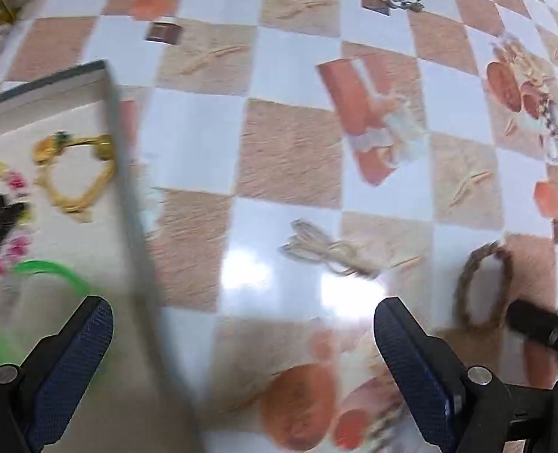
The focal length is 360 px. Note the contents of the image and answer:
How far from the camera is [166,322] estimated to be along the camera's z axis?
0.179 metres

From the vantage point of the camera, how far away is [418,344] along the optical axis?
0.287 ft

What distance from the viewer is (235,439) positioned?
0.171 m

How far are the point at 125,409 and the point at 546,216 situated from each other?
32.1 cm

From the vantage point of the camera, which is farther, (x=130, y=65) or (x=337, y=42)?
(x=337, y=42)

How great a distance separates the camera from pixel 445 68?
0.246m

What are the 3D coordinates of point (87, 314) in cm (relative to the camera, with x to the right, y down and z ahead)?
(-5.6, 2.7, 9.3)

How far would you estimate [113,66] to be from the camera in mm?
207

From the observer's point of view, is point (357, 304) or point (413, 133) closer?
point (357, 304)

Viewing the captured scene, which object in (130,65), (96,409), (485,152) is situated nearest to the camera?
(96,409)

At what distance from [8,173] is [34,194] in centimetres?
2.6

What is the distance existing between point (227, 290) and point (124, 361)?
68mm

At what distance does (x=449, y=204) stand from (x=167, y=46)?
22.0cm

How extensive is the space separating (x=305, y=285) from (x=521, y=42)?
338mm

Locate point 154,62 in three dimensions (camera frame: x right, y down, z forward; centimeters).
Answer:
(-8.3, -11.0, 21.2)

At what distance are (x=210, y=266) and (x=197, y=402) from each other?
0.249 ft

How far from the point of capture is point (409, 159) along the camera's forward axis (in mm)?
221

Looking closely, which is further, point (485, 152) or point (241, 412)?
point (485, 152)

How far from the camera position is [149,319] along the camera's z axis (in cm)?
17.4

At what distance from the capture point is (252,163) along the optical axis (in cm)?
20.6

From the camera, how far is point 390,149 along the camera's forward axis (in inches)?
8.70

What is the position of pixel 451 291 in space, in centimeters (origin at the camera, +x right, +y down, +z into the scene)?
(10.9, 4.2, 20.5)

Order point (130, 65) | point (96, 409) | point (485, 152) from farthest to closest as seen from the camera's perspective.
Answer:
1. point (485, 152)
2. point (130, 65)
3. point (96, 409)
